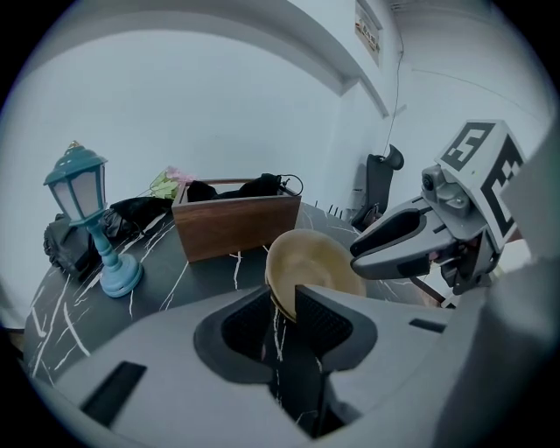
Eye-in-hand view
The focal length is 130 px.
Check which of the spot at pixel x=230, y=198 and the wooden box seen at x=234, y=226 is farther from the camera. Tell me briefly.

The spot at pixel x=230, y=198, by depth.

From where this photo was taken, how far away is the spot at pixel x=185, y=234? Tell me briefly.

15.3 cm, roughly.

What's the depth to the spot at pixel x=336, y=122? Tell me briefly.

It's roughly 71.0 cm from the lens.

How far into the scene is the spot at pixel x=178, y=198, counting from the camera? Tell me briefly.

I'd say 15.3 cm.

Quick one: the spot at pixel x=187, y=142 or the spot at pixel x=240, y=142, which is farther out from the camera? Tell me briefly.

That would be the spot at pixel x=240, y=142.

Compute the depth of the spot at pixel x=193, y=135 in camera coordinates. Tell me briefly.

Around 34.6 cm.

